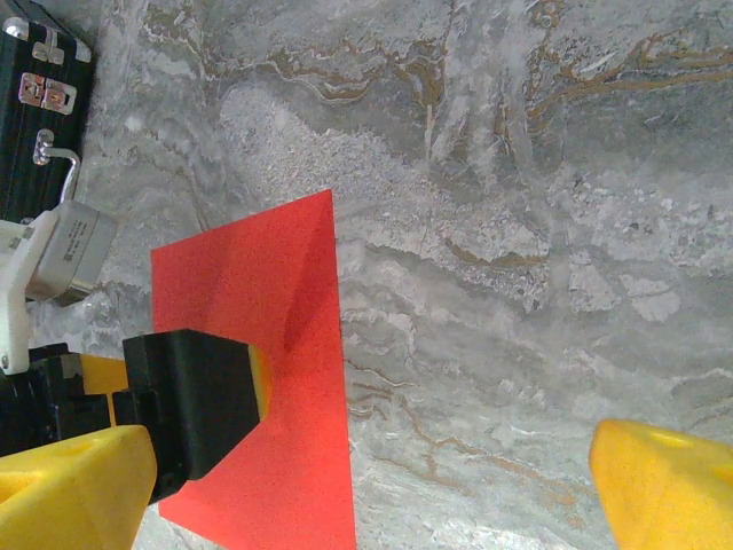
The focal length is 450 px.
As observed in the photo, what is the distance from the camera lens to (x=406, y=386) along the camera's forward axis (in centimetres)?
18.7

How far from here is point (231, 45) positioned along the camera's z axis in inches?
11.02

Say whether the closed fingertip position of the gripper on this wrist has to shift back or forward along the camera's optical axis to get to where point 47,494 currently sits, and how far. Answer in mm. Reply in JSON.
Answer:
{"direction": "back", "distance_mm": 28}

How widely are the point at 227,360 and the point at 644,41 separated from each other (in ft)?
0.618

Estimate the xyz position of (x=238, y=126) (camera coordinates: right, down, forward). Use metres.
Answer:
(-0.079, -0.091, 0.272)

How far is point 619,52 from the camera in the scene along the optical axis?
0.139m

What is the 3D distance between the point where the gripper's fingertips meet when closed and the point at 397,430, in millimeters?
101

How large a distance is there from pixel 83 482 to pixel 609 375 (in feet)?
0.454

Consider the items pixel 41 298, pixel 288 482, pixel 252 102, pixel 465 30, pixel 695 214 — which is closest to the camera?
pixel 695 214

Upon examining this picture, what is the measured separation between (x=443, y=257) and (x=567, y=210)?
49 millimetres

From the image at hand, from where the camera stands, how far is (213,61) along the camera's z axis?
29.4 centimetres

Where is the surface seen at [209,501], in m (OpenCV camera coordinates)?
(-0.102, 0.144, 0.283)

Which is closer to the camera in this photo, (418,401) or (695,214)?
(695,214)

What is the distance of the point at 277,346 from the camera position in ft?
0.798

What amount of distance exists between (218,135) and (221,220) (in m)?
0.056

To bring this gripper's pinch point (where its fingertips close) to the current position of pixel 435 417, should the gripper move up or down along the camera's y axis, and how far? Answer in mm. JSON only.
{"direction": "down", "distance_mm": 21}

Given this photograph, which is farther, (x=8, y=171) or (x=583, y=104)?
(x=8, y=171)

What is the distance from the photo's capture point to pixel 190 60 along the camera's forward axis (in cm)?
31.3

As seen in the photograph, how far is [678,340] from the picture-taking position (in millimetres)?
127

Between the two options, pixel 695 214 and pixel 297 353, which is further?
pixel 297 353

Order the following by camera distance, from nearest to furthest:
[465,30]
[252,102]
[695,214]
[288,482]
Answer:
[695,214] < [465,30] < [288,482] < [252,102]

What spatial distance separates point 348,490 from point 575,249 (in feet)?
0.480

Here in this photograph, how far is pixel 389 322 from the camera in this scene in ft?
0.635

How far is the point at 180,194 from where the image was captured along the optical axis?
31.7 cm

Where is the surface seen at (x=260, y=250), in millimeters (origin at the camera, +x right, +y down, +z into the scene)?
(-61, -14, 254)

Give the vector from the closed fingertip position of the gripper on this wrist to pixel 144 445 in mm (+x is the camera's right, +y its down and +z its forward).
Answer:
(-47, 0, -2)

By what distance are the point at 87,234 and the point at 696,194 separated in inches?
9.22
